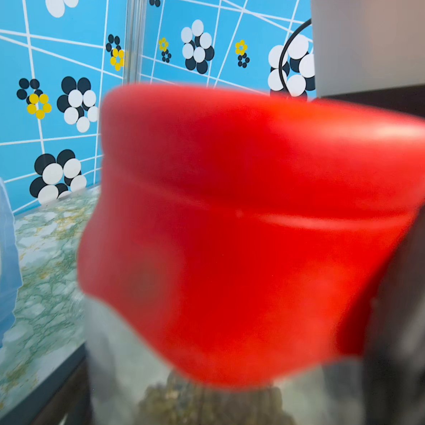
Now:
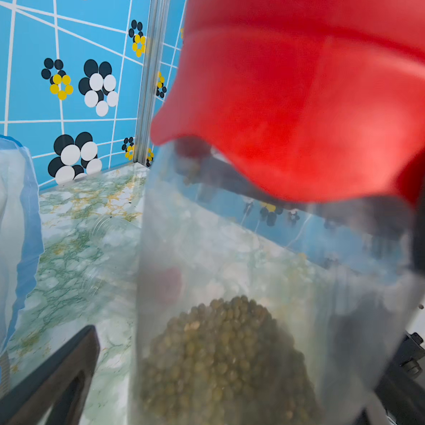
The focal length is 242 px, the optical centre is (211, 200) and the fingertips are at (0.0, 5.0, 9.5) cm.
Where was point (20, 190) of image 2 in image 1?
out of view
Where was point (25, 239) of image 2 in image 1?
[2, 272]
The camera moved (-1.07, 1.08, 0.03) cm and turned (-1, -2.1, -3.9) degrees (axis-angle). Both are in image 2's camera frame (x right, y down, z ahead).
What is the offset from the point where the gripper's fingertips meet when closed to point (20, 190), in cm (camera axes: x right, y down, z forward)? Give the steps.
Match in image 1: out of view, so can't triangulate
Depth by eye ≈ 23.1 cm
Right of the camera ≈ -18.4 cm
Down from the camera ≈ -0.9 cm
From the fingertips = (right, down, depth) − fingertips = (-18.4, -0.9, 23.1) − (0.0, 5.0, 9.5) = (-18.4, -5.9, 13.6) cm
Between the fingers? no
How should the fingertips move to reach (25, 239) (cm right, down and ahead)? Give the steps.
Match in image 1: (2, 272)
Lens distortion: small, but non-square pixels can throw off triangulation
Depth by eye ≈ 21.8 cm
Right of the camera ≈ -16.9 cm
Down from the camera ≈ 3.3 cm
From the fingertips = (right, down, depth) − fingertips = (-16.9, 3.3, 21.8) − (0.0, 5.0, 9.5) = (-16.9, -1.7, 12.3) cm
Between the fingers? no
